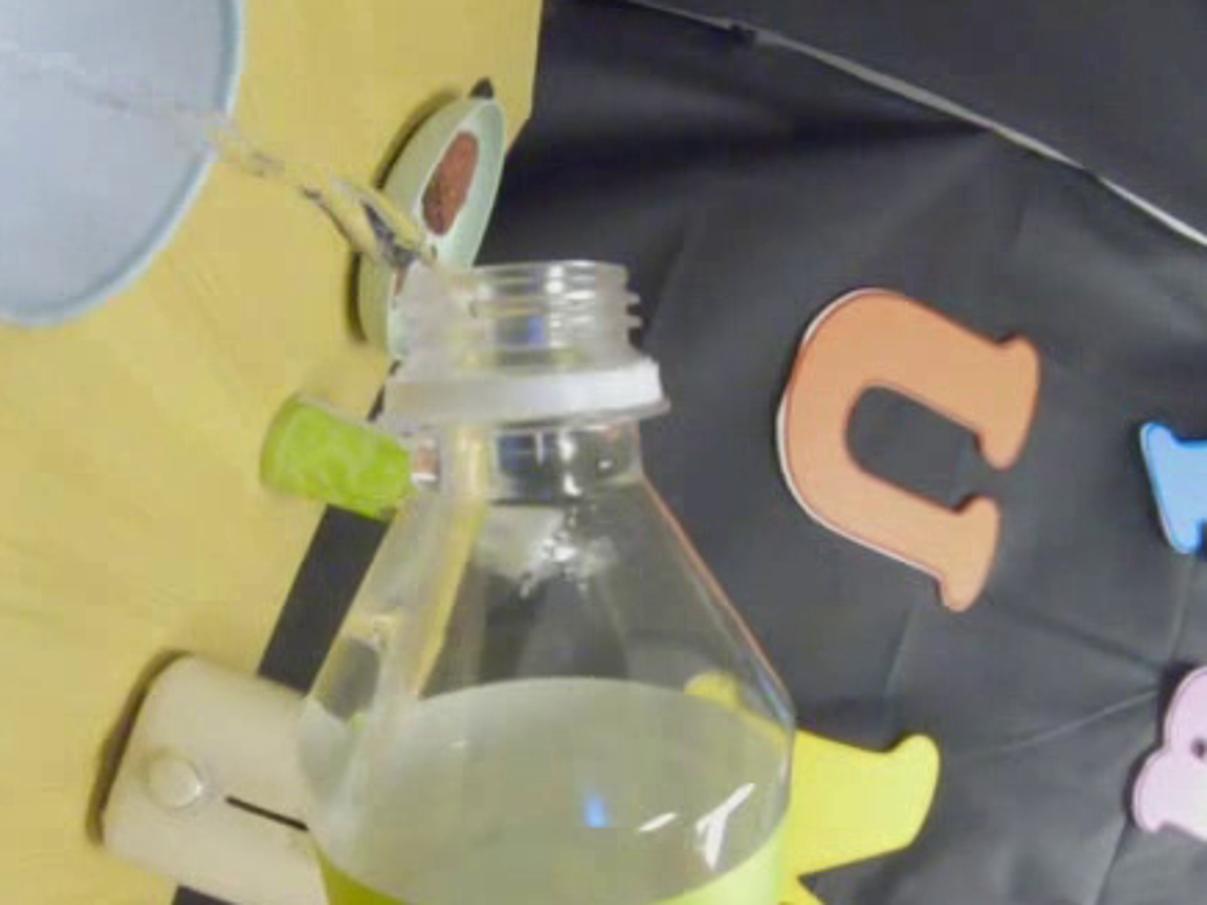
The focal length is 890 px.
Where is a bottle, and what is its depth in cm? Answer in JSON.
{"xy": [543, 709], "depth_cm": 9.9}
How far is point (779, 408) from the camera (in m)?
0.800
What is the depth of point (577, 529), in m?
0.106
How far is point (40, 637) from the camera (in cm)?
33.3
